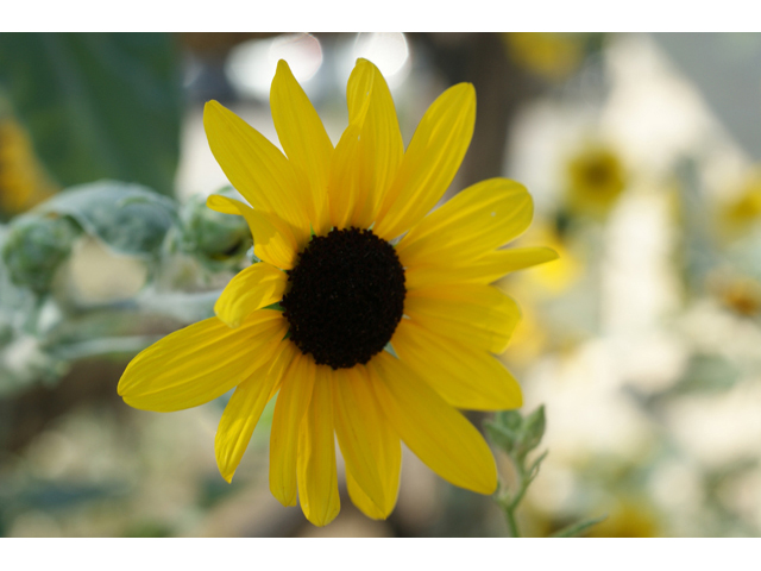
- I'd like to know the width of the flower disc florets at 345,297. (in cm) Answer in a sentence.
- I'd estimate 2.6cm.
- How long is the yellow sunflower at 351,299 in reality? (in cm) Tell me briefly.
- 10.0cm.
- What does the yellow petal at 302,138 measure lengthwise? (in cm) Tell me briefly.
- Roughly 3.5cm at its longest.
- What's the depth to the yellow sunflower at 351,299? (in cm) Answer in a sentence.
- That's 17.8cm.
